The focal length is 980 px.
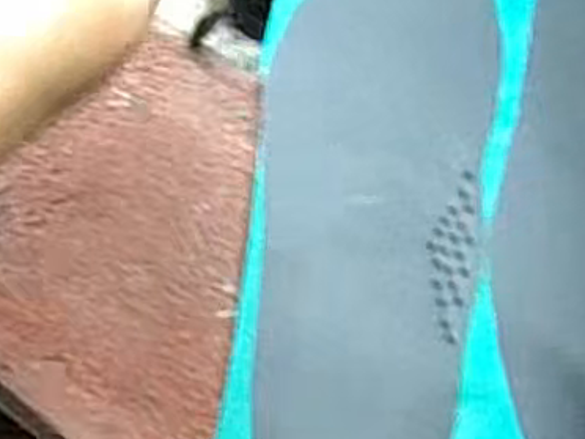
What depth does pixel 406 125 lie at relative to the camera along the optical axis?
42.8 centimetres

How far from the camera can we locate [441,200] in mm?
412

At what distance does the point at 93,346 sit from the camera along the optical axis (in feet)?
1.186

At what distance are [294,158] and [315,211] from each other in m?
0.025

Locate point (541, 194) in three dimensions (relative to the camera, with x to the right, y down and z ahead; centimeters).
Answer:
(9.7, -1.1, 42.0)

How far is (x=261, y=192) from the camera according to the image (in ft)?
1.313

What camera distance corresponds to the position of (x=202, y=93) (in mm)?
434

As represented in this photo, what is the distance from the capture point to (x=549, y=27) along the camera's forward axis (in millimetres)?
463

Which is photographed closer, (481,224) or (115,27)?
(115,27)

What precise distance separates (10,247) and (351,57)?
6.70 inches

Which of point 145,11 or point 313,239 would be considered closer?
point 145,11

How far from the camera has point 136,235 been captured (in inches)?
15.34

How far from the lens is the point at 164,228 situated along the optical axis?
0.394 m

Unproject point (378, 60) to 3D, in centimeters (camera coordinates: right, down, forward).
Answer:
(3.6, -7.0, 44.2)

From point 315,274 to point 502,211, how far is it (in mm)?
81

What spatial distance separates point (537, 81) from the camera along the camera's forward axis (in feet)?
1.469

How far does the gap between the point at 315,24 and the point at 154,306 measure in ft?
0.495

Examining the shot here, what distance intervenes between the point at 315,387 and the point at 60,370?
92 millimetres

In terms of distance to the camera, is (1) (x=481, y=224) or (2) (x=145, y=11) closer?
(2) (x=145, y=11)

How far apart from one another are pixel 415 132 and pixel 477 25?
6.4 centimetres

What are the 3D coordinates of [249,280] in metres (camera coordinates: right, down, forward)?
(-0.017, 0.023, 0.380)
